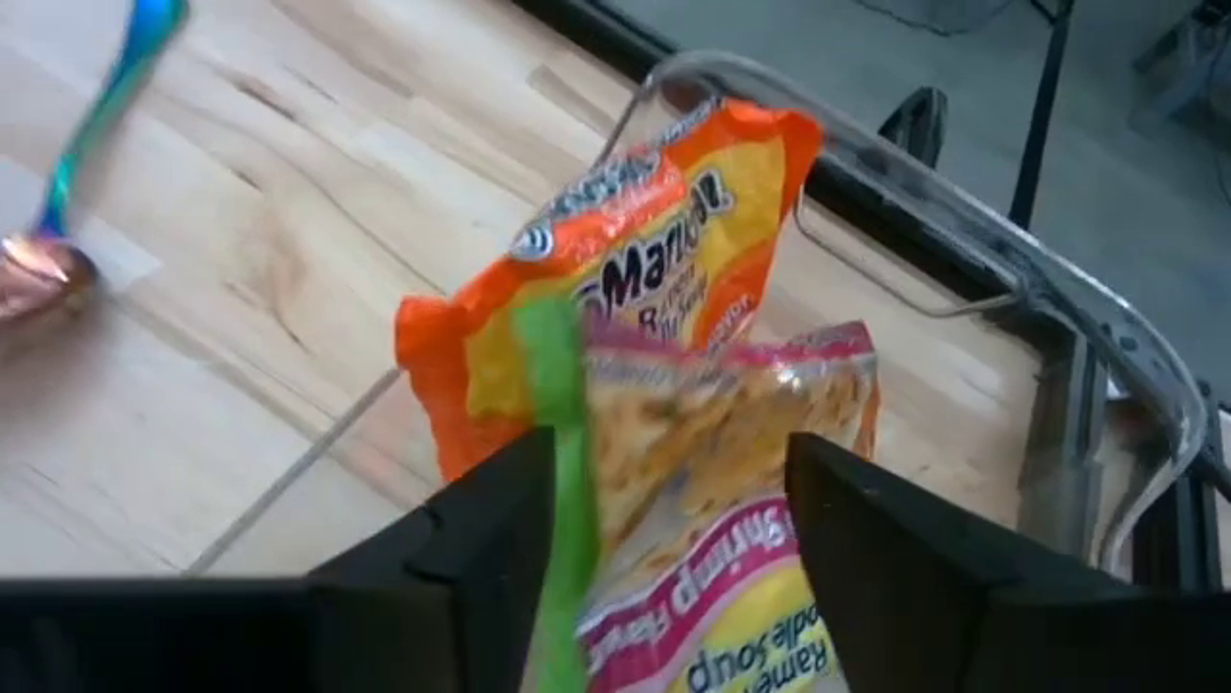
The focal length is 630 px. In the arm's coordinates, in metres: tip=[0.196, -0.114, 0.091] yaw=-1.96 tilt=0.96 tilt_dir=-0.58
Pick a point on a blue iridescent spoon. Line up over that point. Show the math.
Blue iridescent spoon: pixel (49, 276)
Where the gripper would land: (646, 491)
Gap right in the image: about -0.161 m
Gap up in the image: about 0.074 m
Image right, in the arm's axes = (cos(yaw), sin(yaw)) = (cos(-1.96), sin(-1.96)) = (-0.379, -0.925)
Image up, in the arm's axes = (-sin(yaw), cos(yaw)) = (0.925, -0.379)
Move = gap right * image right + gap up * image up = -0.161 * (-0.379, -0.925) + 0.074 * (0.925, -0.379) = (0.129, 0.121) m
Goal = tip + move = (0.196, -0.114) + (0.129, 0.121) = (0.325, 0.007) m
Distance to move = sqrt(0.129^2 + 0.121^2) = 0.177 m
Lined up before moving (within 0.02 m)? 0.177 >= 0.02, so no
